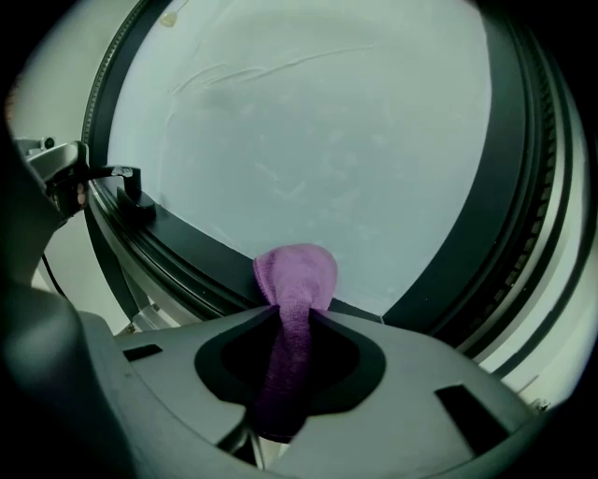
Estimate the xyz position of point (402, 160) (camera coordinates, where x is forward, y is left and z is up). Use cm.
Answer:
(10.2, -9.3, 7.0)

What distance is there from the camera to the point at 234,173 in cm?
13.6

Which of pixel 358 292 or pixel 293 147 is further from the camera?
pixel 358 292

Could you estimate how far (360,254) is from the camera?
0.140m

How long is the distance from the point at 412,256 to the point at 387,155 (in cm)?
10.6

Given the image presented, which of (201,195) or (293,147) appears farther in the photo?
(201,195)

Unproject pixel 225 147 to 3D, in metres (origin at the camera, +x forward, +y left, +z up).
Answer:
(0.128, 0.080, 0.099)

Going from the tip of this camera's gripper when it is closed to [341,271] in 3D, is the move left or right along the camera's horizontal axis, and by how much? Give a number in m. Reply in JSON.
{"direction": "right", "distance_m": 0.053}

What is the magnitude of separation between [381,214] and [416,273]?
0.278 feet

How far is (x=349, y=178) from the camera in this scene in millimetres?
118

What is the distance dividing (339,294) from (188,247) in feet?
0.634

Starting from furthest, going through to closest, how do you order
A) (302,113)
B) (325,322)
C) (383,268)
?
1. (383,268)
2. (302,113)
3. (325,322)

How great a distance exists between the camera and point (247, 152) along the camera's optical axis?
0.126 m

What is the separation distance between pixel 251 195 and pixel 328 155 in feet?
0.282

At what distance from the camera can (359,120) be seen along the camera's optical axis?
0.098 metres

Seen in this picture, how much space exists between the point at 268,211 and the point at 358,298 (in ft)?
0.479

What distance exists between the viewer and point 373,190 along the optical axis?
117 mm

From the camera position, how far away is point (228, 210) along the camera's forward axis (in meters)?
0.152

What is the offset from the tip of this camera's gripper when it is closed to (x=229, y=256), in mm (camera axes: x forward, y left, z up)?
(51, 77, 31)

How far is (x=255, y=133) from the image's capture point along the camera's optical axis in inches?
4.66

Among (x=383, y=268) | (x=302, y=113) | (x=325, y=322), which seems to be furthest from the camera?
(x=383, y=268)

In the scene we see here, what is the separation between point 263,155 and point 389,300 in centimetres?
21.8

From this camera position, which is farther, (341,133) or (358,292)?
(358,292)

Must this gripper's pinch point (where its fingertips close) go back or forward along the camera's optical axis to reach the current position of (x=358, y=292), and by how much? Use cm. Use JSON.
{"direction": "forward", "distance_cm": 4.8}

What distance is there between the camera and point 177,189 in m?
0.157

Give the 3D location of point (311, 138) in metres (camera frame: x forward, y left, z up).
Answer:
(0.112, -0.011, 0.090)

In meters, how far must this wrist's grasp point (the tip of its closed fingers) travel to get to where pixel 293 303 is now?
0.005
